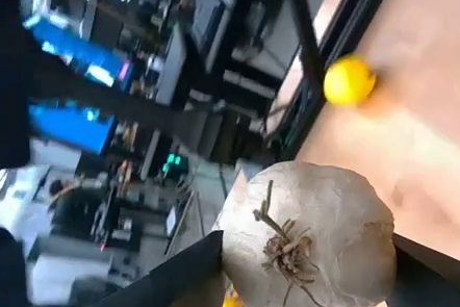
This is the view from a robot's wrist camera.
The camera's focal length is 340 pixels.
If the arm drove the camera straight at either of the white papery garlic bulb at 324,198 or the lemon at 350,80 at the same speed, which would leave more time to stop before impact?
the lemon

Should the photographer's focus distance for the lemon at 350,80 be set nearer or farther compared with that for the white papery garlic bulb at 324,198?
farther

